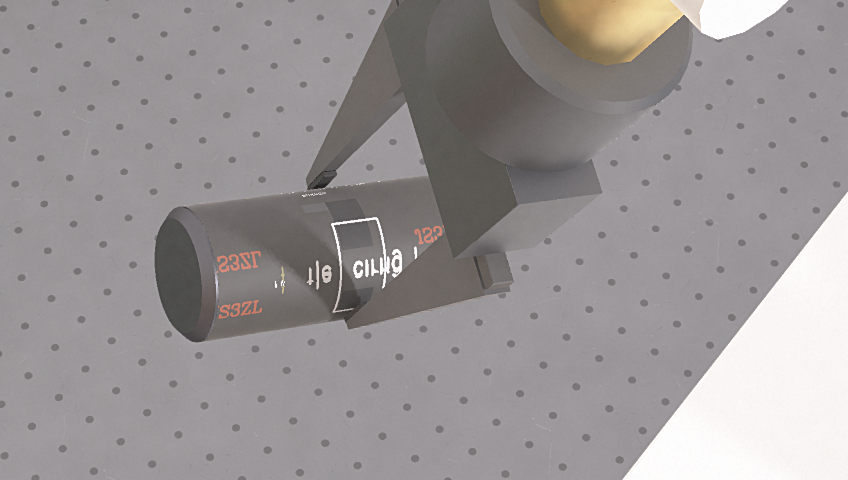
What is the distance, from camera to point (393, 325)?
2.135m

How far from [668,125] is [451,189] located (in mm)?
1406

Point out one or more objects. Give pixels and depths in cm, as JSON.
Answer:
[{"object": "can", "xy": [289, 255], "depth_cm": 94.6}]

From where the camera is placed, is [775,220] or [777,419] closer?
[777,419]

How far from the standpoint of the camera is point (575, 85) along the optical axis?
0.779 m

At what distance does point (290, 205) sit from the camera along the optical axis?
959 millimetres

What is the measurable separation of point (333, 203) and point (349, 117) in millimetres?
38

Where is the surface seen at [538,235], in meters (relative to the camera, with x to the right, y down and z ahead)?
(0.040, -0.002, 0.864)

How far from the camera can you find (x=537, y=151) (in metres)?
0.809

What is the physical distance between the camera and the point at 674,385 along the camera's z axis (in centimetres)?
210.9

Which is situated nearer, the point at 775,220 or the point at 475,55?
the point at 475,55

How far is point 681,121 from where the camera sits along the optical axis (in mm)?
2248

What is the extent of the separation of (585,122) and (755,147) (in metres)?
1.468

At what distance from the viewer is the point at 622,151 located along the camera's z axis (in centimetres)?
223.0

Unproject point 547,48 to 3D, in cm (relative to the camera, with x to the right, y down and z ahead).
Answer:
(3.9, -6.1, 78.0)

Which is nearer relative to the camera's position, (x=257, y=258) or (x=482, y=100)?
(x=482, y=100)

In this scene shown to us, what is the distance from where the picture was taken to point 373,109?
0.928 metres

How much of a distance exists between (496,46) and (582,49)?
2.7cm
